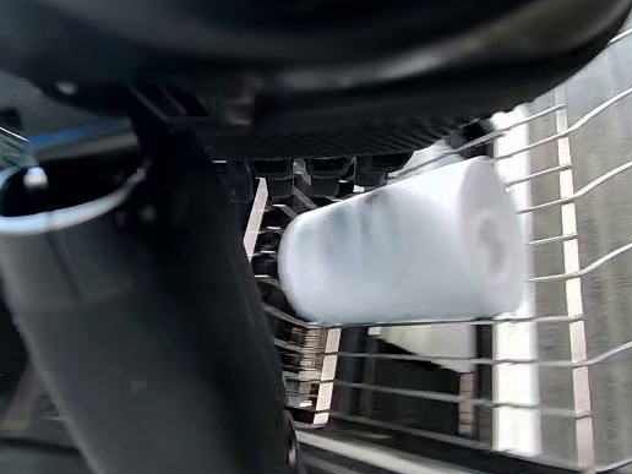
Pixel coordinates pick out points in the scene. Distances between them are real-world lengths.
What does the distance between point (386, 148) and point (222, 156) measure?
3.6cm

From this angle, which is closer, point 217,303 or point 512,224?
point 217,303

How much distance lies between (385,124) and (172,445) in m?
0.07

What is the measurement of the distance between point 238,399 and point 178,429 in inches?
0.42

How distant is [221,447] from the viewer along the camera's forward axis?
0.206 feet

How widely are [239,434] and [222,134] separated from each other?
54 mm

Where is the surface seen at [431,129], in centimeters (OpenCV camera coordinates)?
(2.1, -1.9, 6.8)

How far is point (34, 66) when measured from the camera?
0.156ft

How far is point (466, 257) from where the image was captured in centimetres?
13.3

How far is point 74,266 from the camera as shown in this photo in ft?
0.15

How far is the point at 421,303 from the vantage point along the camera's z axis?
14.7cm

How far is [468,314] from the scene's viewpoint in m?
0.14

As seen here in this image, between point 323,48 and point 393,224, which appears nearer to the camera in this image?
point 323,48

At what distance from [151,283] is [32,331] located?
1.9cm

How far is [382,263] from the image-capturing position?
154mm

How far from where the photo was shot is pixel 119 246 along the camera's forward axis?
4.8 cm

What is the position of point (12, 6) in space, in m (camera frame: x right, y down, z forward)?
(-0.036, -0.027, 0.043)

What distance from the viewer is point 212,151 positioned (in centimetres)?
7.5

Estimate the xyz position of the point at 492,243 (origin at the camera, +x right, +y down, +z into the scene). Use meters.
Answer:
(0.067, 0.003, 0.143)

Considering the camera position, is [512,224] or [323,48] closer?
[323,48]

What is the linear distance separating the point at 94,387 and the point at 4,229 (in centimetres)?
2.6
